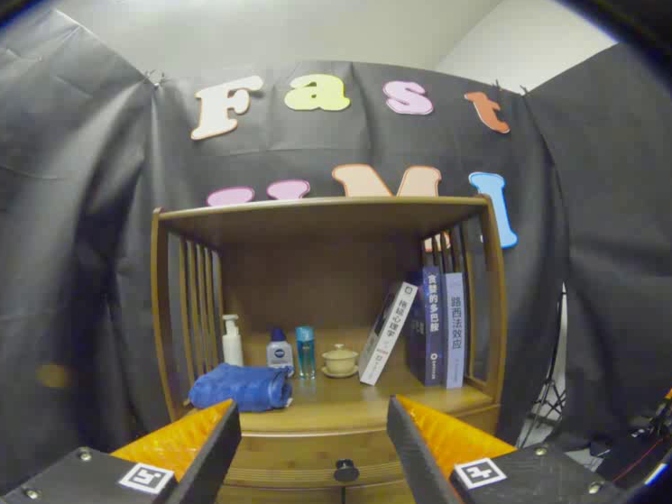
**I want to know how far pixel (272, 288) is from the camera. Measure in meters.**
0.783 meters

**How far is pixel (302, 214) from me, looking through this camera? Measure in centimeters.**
51.7 centimeters

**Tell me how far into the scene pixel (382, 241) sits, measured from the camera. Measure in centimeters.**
79.3 centimeters

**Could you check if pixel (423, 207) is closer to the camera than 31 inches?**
Yes

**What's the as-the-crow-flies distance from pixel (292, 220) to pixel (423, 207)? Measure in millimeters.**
241 millimeters

